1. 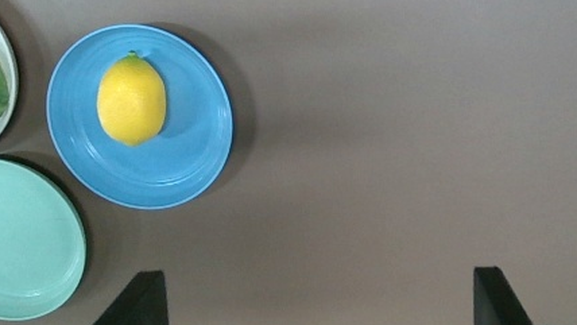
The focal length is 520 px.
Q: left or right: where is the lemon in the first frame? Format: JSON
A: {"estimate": "left"}
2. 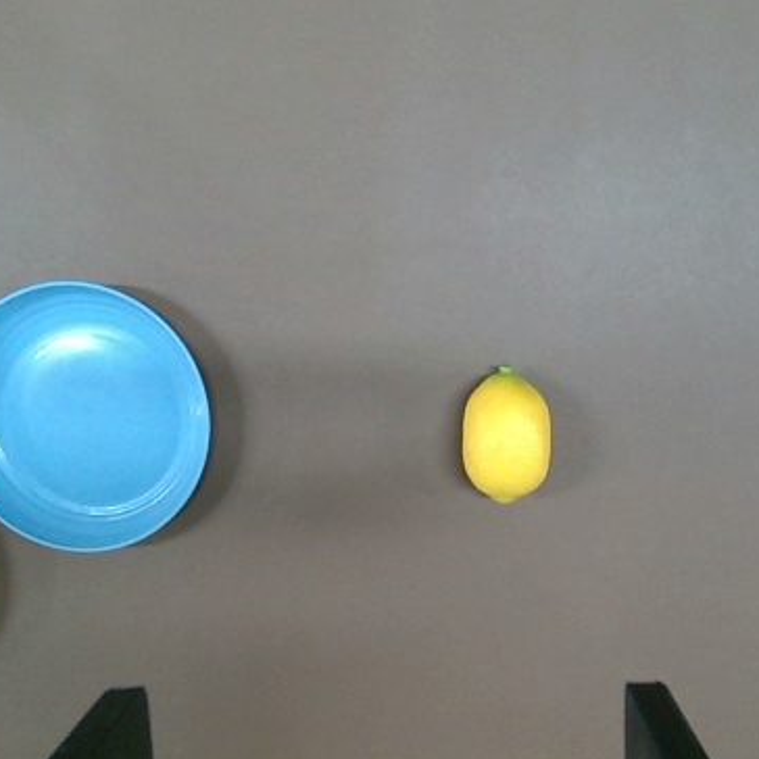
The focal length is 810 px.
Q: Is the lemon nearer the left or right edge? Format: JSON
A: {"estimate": "right"}
